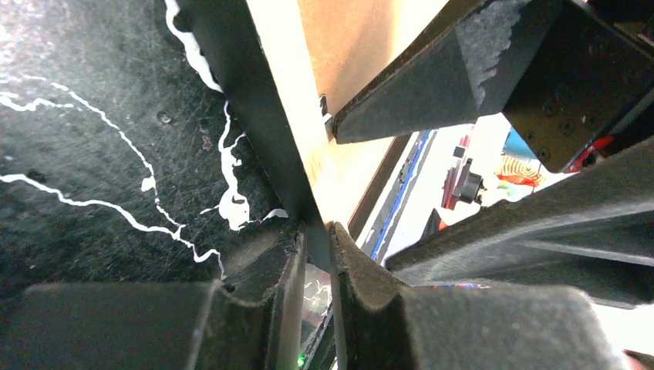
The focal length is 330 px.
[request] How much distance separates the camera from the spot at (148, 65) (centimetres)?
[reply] 7.0 cm
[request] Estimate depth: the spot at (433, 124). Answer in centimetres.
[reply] 14.1 cm
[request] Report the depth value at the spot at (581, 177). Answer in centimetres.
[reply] 7.2 cm
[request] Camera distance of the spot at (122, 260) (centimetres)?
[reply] 8.1 cm
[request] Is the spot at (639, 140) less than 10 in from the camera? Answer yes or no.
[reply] yes
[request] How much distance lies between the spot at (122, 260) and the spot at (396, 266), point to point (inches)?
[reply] 2.8 in
